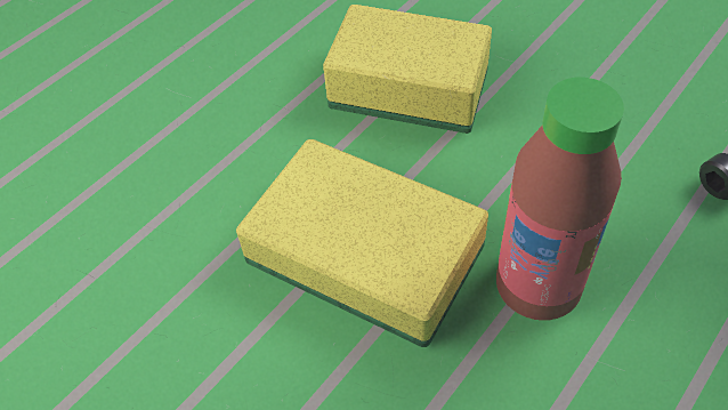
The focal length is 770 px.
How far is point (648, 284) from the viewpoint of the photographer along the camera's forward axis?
40.5 cm

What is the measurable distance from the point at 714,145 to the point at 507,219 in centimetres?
17.9

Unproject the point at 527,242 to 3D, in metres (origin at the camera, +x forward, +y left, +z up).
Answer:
(0.349, -0.075, -0.017)

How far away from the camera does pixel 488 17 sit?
537mm

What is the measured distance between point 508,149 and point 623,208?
3.01 inches

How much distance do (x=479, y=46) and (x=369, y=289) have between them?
17.7 centimetres

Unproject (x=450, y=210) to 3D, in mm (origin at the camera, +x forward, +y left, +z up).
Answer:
(401, -45, -3)

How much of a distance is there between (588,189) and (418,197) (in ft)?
0.372

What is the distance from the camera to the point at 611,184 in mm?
319

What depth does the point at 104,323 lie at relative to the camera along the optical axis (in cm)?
40.8

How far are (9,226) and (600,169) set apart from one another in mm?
328

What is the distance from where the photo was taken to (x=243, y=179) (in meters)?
0.460

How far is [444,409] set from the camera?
37.1cm

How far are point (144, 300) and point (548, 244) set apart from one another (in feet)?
0.700

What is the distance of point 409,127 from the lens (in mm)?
479

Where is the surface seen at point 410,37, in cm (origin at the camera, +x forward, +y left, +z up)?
(47.2, -2.9, 10.3)

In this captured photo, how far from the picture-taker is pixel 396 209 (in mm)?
404

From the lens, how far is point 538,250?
0.349 metres
